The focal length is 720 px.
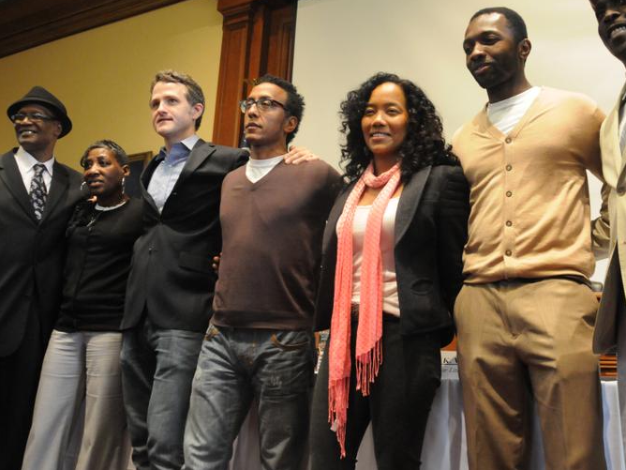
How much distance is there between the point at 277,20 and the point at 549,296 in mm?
4276

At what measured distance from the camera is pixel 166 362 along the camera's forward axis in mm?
2360

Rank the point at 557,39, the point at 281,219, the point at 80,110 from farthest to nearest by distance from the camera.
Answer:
the point at 80,110, the point at 557,39, the point at 281,219

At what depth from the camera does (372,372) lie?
189cm

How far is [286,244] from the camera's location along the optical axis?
228cm

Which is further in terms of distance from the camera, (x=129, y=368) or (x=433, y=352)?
(x=129, y=368)

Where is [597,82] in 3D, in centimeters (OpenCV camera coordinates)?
(161, -87, 398)

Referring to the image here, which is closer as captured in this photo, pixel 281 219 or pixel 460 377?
pixel 460 377

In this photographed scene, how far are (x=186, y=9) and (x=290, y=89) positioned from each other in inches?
151

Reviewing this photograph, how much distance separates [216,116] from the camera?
545cm

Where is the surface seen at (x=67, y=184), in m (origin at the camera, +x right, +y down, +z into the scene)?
(-1.01, -0.21, 3.02)

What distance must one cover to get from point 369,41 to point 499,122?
3.13 meters

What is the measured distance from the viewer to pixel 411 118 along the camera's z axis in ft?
7.13

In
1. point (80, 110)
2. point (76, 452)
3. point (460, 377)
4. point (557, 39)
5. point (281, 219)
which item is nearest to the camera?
point (460, 377)

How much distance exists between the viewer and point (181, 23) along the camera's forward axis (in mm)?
6041

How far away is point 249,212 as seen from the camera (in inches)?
92.1

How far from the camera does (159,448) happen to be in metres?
2.31

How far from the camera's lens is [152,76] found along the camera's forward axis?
242 inches

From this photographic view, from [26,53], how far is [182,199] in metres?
5.40

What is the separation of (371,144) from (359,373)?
70 centimetres

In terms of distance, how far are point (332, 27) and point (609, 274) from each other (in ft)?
12.9

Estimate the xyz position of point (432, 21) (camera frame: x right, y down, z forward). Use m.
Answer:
(0.78, -1.40, 4.65)
